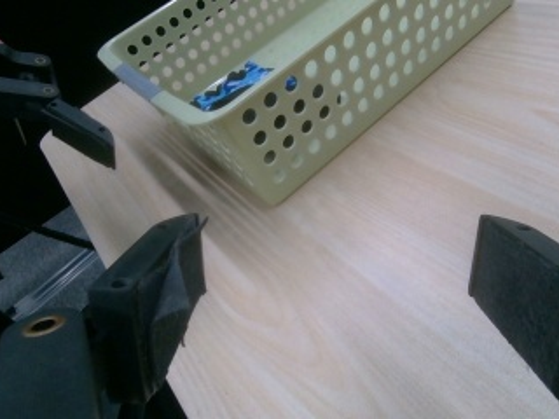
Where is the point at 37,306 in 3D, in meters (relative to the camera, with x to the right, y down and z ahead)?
(-0.778, 0.313, 1.266)

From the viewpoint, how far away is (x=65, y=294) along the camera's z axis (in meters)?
1.249

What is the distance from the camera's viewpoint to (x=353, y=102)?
0.790ft

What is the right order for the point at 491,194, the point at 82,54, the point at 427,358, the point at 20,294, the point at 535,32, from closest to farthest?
the point at 427,358 → the point at 491,194 → the point at 535,32 → the point at 82,54 → the point at 20,294

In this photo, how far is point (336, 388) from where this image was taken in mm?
168

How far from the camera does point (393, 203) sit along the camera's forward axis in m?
0.219

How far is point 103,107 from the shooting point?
459mm

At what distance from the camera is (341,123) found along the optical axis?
0.244 metres

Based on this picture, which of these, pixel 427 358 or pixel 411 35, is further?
pixel 411 35

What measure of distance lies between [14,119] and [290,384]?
20.0 cm

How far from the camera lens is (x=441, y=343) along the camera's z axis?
16.3 centimetres

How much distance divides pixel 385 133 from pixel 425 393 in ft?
0.546

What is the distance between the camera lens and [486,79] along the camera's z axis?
0.834 ft

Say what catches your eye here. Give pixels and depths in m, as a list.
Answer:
- basket (308, 96): 0.216 m

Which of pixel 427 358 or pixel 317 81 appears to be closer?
pixel 427 358

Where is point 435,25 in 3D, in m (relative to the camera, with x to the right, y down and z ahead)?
(0.107, -0.126, 0.251)

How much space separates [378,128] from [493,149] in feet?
0.252

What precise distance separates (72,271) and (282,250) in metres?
1.293
